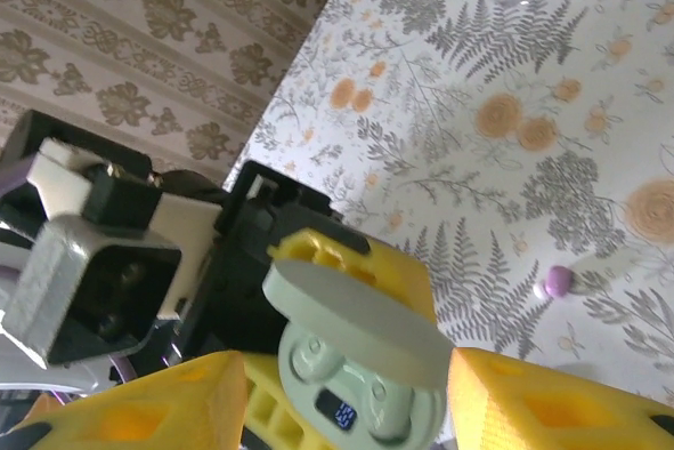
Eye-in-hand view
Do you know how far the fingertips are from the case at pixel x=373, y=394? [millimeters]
~43 millimeters.
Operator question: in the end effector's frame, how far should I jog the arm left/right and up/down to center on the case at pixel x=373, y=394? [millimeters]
Right by 8 millimeters / down by 35 millimeters.
